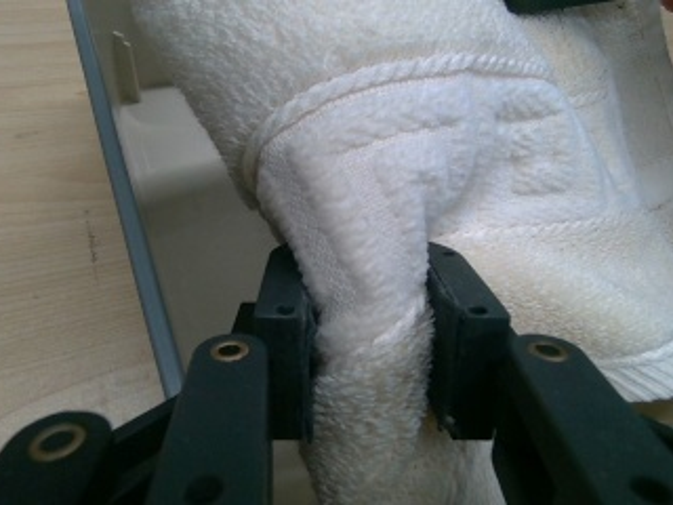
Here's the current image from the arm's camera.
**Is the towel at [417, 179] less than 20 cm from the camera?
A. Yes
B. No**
A.

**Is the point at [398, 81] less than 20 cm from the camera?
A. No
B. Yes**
B.

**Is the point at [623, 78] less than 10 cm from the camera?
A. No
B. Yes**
A.

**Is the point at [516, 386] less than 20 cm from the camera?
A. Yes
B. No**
A.

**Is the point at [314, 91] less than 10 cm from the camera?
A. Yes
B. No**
A.

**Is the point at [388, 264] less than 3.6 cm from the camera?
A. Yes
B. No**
B.

